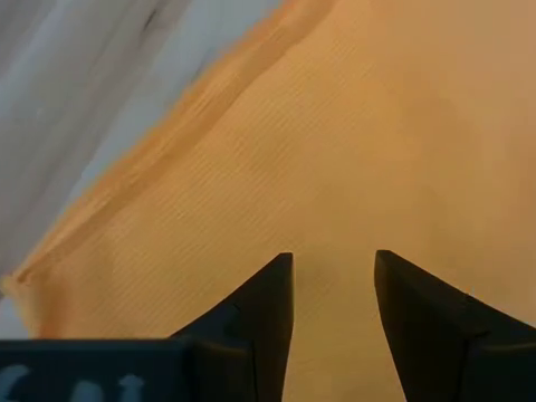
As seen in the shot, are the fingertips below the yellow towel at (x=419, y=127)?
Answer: Yes.
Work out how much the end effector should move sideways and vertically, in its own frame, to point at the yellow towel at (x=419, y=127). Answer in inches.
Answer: The gripper should go 1.4in to the right and 1.4in up.
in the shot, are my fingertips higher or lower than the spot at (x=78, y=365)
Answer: The fingertips are higher in the shot.
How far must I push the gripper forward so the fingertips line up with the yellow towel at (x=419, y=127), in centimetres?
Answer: Still 4.5cm.
